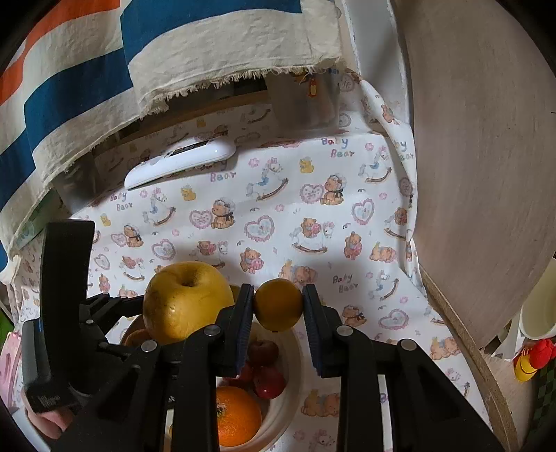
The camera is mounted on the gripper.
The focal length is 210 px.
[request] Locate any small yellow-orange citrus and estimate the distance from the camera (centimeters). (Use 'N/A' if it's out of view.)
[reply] (278, 304), 10.7cm
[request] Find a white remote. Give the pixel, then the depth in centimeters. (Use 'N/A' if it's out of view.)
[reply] (181, 160), 18.7cm
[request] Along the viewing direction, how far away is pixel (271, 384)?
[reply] ~13.2cm
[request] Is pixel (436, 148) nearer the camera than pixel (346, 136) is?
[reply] yes
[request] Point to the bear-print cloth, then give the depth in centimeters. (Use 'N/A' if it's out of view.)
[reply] (313, 216), 24.8cm
